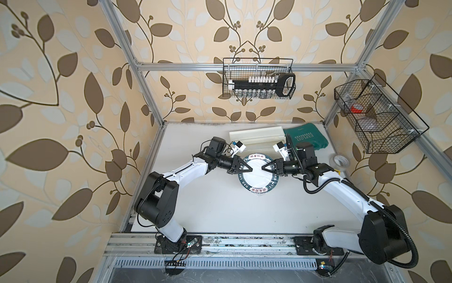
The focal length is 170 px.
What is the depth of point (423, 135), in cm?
60.6
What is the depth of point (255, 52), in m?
0.89
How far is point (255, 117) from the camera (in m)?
1.24
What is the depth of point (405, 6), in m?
0.70
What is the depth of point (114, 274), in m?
0.70
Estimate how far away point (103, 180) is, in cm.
74.5
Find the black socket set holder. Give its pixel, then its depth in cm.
(283, 85), 85.6 cm
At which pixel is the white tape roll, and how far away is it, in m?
(338, 161), 1.024 m
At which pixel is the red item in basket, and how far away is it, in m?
(357, 108), 0.824 m
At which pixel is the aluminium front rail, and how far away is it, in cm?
(116, 245), 76.7 cm
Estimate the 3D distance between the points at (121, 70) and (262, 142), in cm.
83.5
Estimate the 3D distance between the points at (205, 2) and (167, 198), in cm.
79.2
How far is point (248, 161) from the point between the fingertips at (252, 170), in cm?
4.2
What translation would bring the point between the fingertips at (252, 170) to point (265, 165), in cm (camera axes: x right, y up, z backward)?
5.8, 2.4, 1.2
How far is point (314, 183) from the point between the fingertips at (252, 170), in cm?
26.3
